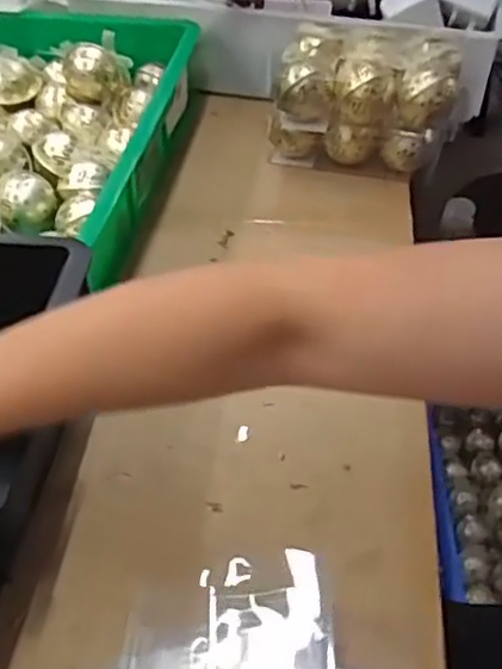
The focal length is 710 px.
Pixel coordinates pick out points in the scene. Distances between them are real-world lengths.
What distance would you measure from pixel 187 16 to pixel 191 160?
166 millimetres

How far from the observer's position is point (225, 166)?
0.751 meters

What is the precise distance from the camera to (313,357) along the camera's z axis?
0.360 m

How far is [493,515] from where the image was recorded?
1.118 m

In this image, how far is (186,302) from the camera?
342 millimetres

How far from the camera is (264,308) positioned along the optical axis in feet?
1.120

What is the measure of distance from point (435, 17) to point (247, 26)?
0.642 feet

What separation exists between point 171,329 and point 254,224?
1.187 feet

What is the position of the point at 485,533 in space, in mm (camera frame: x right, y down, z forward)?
(365, 311, 1098)

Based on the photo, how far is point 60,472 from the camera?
0.473m

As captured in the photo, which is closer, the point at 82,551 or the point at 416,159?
the point at 82,551

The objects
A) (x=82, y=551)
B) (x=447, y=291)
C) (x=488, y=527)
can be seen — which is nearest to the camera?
(x=447, y=291)

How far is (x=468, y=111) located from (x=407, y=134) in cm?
11.8

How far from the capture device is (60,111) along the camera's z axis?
0.720 m

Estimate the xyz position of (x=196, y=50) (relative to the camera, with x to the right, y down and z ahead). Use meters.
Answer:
(-0.062, -0.320, 0.820)

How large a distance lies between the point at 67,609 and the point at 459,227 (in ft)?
5.491

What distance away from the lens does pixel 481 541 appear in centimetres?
108.6

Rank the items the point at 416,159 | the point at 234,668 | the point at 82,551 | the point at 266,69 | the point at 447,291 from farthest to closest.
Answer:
the point at 266,69, the point at 416,159, the point at 82,551, the point at 234,668, the point at 447,291

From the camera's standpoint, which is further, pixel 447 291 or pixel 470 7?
pixel 470 7

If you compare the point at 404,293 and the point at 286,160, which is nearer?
the point at 404,293

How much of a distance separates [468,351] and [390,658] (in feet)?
0.647

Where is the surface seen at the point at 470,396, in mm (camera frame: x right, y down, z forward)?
(105, 30, 342)

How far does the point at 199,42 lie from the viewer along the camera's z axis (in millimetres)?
809
